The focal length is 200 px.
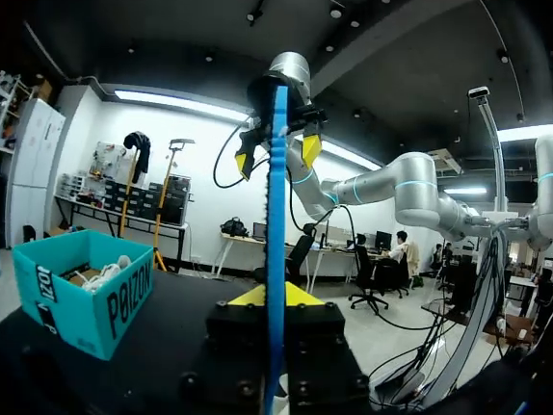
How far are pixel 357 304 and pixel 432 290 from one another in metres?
2.886

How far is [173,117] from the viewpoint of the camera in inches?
113.24

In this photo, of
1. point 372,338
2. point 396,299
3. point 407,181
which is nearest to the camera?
point 407,181

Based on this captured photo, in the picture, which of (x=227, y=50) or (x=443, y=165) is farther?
(x=443, y=165)

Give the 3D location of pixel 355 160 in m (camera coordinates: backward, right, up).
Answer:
(-3.673, 1.545, 0.923)

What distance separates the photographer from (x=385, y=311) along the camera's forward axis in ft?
8.043

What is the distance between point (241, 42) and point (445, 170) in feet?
16.347

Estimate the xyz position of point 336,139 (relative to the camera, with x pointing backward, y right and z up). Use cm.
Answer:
(-347.4, 110.6, 125.8)

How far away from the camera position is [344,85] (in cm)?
292.6

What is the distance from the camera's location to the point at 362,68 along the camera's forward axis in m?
2.410

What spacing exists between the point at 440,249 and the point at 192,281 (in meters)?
6.372

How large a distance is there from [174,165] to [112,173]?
154.5 cm

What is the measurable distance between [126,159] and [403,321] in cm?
476.2

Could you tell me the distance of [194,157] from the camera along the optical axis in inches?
117.73

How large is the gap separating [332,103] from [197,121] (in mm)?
2483

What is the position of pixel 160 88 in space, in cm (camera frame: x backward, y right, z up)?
(-243.0, -183.2, 191.7)

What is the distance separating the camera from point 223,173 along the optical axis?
314.1 centimetres

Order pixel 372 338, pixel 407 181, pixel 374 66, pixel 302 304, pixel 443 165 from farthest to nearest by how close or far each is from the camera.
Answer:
pixel 443 165 → pixel 374 66 → pixel 372 338 → pixel 407 181 → pixel 302 304

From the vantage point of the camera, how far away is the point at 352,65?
2.062 metres

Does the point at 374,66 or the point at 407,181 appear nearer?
the point at 407,181

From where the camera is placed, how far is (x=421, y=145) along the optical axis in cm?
350.2

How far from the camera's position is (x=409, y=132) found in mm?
3578

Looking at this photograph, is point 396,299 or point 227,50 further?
point 396,299
